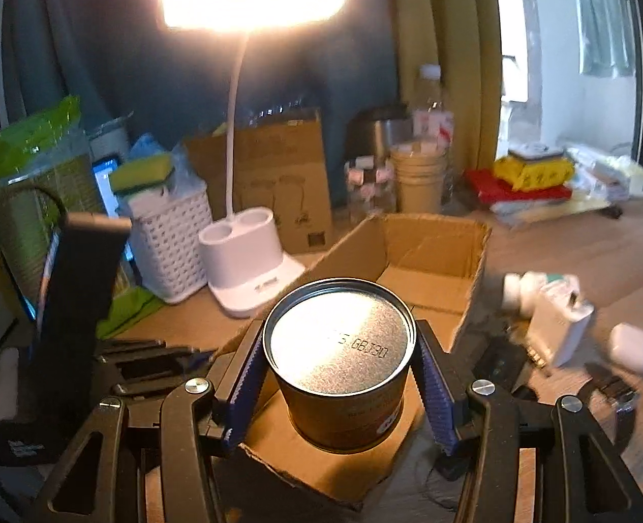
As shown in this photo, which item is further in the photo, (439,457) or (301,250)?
(301,250)

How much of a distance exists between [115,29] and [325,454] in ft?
2.08

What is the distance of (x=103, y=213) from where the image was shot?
0.28 m

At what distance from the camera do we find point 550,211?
0.39 meters

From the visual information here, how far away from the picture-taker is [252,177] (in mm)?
358

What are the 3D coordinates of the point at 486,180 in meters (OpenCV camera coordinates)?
(0.267, -0.129, 0.447)

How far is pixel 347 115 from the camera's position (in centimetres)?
42.6

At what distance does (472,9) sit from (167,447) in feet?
1.85

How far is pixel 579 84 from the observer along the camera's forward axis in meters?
1.45

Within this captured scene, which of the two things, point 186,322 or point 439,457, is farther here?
point 186,322

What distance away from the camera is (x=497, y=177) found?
447 millimetres

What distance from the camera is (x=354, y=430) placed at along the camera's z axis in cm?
10.2

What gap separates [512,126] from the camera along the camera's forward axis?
5.900 ft

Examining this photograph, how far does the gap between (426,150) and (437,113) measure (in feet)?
0.30

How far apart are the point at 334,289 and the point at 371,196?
26.1 centimetres

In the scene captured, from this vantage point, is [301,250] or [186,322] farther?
[301,250]

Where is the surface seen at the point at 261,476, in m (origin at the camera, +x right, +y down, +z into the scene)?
(-0.042, 0.144, 0.171)

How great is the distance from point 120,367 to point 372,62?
0.46m

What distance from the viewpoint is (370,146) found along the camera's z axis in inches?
16.55

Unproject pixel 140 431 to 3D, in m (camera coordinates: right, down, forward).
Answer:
(-0.049, 0.047, 0.066)

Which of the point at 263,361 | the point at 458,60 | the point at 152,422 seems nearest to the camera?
the point at 152,422

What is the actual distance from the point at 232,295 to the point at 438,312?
21.4 cm

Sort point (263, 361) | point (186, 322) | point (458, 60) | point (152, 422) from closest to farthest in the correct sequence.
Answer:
point (152, 422) < point (263, 361) < point (186, 322) < point (458, 60)
